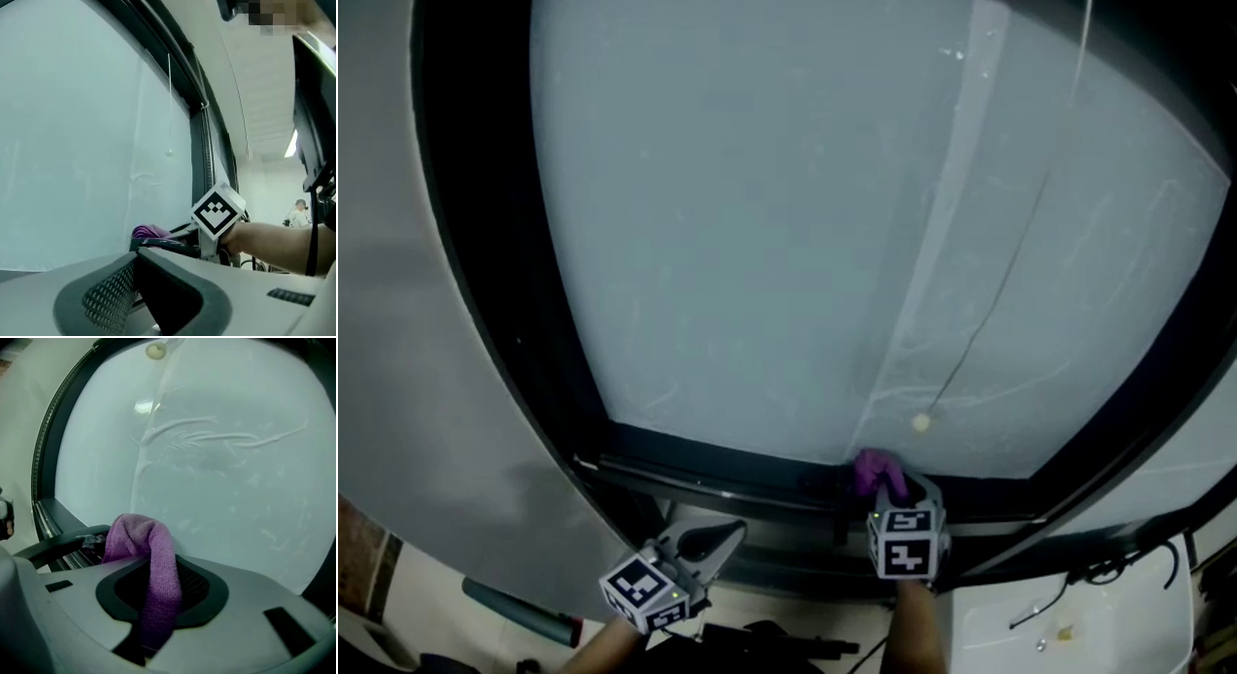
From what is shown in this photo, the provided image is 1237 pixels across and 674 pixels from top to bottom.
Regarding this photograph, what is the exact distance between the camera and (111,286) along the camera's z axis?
0.204ft

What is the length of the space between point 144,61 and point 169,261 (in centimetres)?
59.9

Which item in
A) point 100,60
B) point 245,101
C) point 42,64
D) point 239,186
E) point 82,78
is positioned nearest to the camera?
point 42,64

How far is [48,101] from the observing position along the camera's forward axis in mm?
168

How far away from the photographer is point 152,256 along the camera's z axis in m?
0.09

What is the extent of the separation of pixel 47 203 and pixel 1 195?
0.195ft

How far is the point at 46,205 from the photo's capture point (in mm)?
145

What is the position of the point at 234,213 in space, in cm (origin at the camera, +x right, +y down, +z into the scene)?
(10.5, 6.8, 21.9)

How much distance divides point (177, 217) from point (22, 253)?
437mm

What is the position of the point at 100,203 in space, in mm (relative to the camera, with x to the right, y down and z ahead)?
(-114, 61, 226)

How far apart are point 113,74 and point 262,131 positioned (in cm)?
295.4

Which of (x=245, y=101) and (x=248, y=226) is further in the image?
(x=245, y=101)

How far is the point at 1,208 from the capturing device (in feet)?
0.31

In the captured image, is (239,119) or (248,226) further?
(239,119)

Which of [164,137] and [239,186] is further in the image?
[239,186]

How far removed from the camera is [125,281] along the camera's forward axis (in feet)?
0.25

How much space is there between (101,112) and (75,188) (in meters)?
0.16

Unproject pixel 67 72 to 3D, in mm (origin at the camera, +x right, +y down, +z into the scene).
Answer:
(-172, -182, 204)

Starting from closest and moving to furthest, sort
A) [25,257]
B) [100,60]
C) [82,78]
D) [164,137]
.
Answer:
1. [25,257]
2. [82,78]
3. [100,60]
4. [164,137]

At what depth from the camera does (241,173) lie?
301.4 cm

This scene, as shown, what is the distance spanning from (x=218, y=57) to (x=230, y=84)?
403 millimetres

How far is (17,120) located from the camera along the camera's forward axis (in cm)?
12.5

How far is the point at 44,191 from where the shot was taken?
0.482 ft
